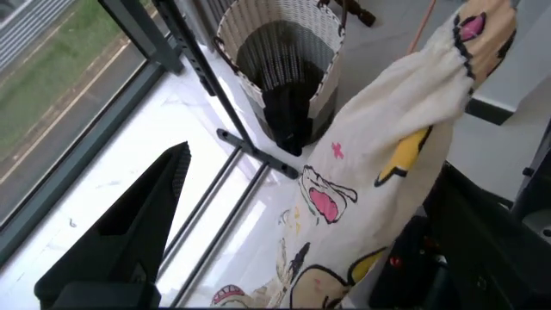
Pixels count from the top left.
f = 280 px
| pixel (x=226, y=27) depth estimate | 89 centimetres. |
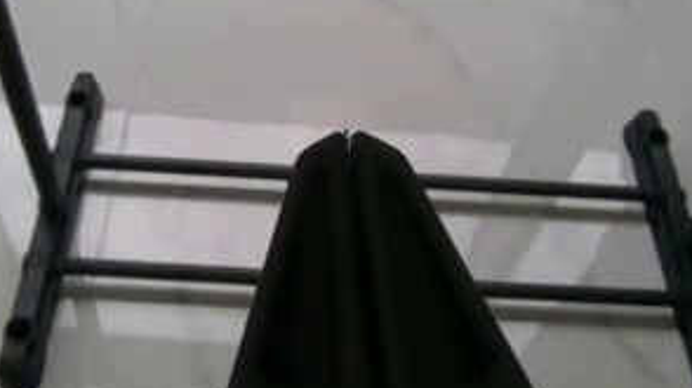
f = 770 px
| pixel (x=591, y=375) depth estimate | 84 centimetres. |
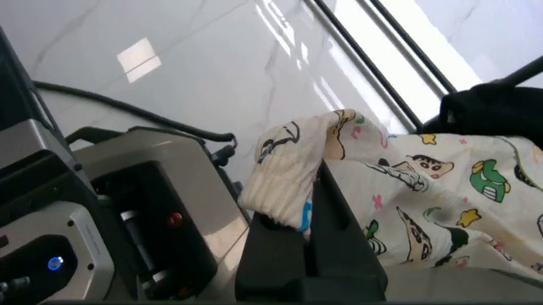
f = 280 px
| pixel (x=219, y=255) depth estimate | 51 centimetres. |
